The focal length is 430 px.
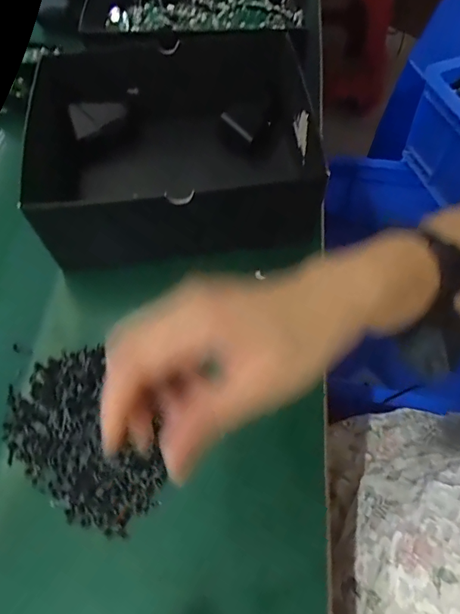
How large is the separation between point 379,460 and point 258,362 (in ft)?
0.895

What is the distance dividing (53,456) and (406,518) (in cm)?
27.2

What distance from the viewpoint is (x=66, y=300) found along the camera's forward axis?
38.7 centimetres

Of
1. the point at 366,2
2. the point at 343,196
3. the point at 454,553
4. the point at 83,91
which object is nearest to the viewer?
the point at 454,553

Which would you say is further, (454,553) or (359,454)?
(359,454)

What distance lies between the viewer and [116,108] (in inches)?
17.41

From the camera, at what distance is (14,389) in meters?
0.349

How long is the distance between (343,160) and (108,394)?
60.3 centimetres

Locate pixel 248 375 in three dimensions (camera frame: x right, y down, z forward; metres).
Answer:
(0.008, 0.031, 0.197)

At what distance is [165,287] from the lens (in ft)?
1.227

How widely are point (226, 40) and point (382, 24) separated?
4.008 ft

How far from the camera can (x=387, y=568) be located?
31.5 cm

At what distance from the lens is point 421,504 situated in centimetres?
32.9

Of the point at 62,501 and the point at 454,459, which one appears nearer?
the point at 62,501

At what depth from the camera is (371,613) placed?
0.315m

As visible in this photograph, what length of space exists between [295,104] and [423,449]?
0.364m

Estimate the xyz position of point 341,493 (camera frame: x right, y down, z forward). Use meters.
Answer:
(0.107, 0.179, 0.414)

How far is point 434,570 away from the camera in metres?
0.290

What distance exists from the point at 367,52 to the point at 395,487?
1529mm

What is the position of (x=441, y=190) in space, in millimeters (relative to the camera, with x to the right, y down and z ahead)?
(313, -172, 638)

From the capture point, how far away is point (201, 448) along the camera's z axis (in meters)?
0.191

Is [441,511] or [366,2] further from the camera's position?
[366,2]

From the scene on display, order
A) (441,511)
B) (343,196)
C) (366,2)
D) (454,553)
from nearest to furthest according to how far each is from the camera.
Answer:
1. (454,553)
2. (441,511)
3. (343,196)
4. (366,2)
